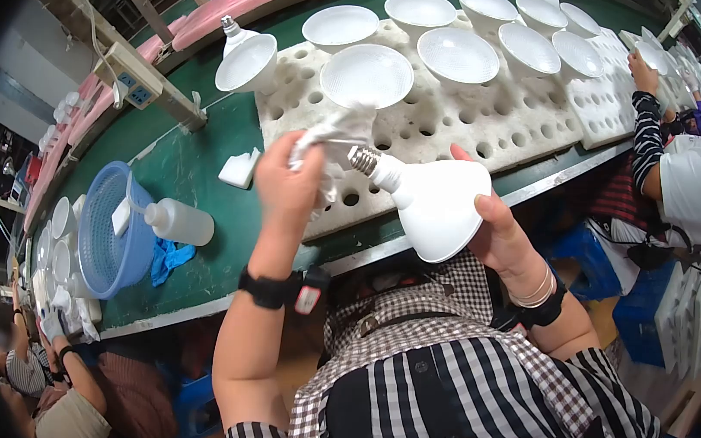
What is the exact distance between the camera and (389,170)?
237 millimetres

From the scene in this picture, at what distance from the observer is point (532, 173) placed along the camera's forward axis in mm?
365

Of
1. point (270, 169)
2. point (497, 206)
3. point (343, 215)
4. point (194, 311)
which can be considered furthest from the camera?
point (194, 311)

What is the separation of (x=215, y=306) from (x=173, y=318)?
115 millimetres

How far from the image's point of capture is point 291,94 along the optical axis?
1.337 feet

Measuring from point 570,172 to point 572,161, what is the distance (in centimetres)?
2.9

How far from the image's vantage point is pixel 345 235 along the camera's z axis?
38.6cm

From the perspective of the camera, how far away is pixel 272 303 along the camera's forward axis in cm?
27.3

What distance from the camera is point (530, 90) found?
0.36 meters

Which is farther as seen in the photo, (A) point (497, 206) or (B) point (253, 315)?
(B) point (253, 315)

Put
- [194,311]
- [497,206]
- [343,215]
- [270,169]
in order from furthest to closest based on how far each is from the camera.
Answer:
[194,311], [343,215], [270,169], [497,206]

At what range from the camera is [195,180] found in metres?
0.45

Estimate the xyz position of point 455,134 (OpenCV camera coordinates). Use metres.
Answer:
(0.154, -0.125, 0.356)

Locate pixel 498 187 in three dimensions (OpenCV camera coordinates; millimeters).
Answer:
(231, -49, 367)

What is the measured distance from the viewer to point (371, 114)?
28.1 centimetres

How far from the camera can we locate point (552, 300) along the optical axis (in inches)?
9.20

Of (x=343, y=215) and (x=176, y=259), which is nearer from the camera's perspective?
(x=343, y=215)

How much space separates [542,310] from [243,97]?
1.998ft

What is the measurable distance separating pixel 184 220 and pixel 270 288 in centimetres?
19.0

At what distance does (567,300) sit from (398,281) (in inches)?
13.93

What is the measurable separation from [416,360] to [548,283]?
0.568 ft

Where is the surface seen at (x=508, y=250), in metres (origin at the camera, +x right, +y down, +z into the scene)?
(0.153, 0.032, 0.225)

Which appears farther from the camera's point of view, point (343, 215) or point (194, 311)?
point (194, 311)
